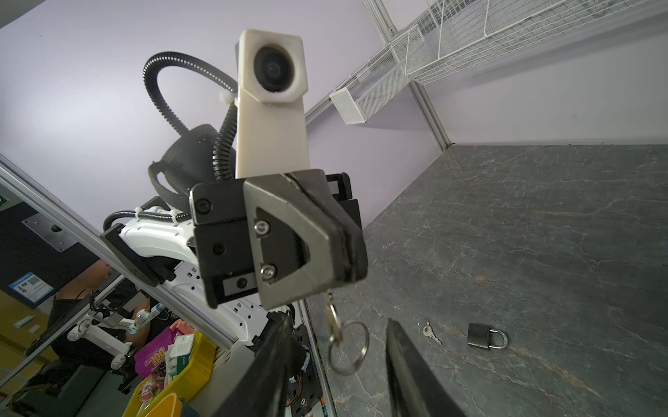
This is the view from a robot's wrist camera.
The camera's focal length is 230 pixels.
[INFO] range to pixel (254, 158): 138 millimeters
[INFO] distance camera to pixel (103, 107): 593 millimeters
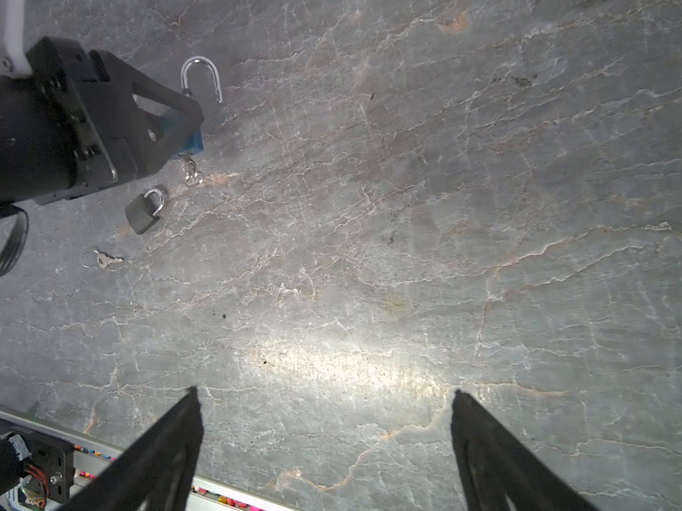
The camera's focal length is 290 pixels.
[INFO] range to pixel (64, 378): 360 millimeters
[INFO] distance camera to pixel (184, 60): 286 millimeters
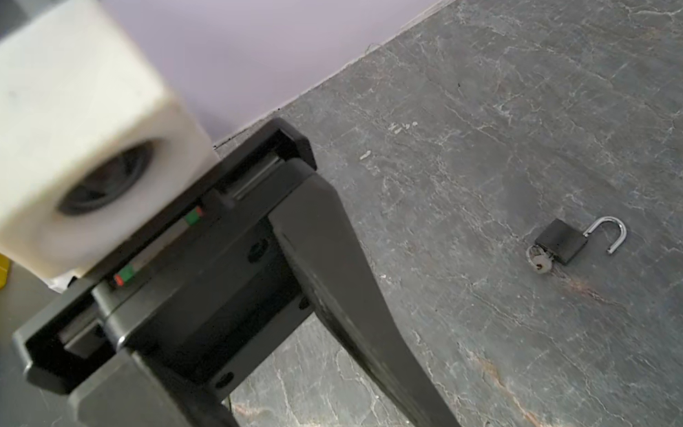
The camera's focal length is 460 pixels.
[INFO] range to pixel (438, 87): 586 millimeters
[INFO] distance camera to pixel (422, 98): 587 millimeters
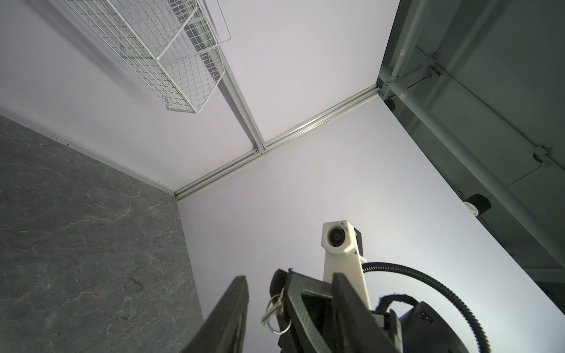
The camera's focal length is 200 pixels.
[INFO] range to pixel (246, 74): 538 millimeters
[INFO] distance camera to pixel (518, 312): 559 millimeters
